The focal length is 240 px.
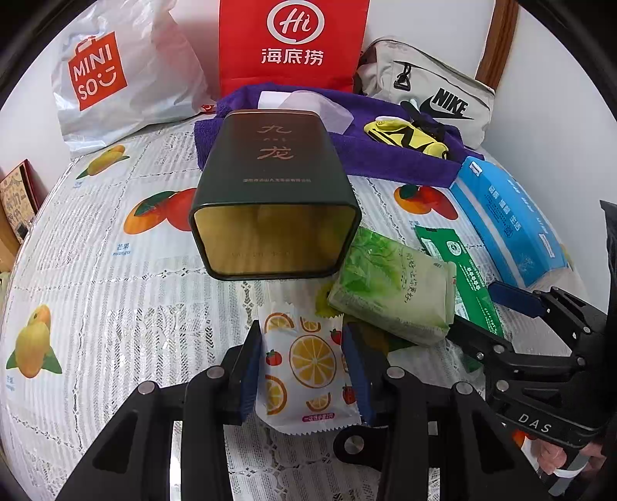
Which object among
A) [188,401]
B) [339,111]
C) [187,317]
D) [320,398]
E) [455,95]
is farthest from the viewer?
[455,95]

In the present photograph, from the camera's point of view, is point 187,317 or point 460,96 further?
point 460,96

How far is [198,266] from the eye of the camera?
5.67 inches

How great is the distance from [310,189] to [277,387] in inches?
3.49

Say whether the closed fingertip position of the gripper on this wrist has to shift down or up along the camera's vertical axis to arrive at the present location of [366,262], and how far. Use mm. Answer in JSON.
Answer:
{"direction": "up", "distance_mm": 38}

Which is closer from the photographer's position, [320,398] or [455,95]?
[320,398]

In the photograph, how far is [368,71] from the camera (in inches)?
12.70

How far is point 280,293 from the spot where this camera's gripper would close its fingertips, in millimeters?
26

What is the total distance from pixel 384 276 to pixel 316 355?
59 millimetres

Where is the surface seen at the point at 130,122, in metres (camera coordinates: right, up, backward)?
(-0.239, 0.199, -0.212)

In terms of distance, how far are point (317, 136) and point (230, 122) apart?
6.3 cm

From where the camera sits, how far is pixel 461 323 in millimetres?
119

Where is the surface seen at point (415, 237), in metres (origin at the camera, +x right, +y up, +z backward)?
(0.094, 0.026, -0.186)

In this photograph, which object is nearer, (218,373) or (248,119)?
(218,373)

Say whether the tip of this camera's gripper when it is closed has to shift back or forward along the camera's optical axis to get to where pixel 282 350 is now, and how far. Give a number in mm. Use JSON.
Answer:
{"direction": "back", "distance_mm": 29}

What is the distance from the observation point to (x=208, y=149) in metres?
0.175

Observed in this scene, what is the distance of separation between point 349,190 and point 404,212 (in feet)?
0.389

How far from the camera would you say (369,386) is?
2.92 inches

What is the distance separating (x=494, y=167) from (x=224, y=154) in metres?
0.281

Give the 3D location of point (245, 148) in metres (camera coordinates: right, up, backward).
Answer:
(-0.032, 0.066, -0.116)

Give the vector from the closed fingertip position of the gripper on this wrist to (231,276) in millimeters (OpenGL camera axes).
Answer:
(-44, 29, -10)

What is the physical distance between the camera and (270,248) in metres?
0.122

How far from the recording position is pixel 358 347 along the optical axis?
96 mm

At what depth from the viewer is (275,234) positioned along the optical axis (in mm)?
113

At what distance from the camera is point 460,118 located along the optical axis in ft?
1.100

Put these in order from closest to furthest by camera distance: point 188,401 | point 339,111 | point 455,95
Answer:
point 188,401 < point 339,111 < point 455,95

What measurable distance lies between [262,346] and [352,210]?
75 millimetres
